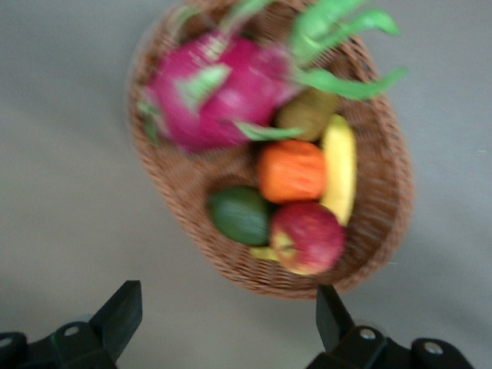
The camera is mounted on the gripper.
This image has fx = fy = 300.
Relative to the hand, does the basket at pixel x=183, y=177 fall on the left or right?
Left.
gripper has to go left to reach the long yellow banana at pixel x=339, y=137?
No.
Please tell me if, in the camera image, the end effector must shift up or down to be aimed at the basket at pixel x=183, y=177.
Up.
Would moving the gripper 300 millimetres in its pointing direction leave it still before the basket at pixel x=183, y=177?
No.
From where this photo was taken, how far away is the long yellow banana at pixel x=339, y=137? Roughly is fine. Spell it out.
Two hundred ninety-eight millimetres.
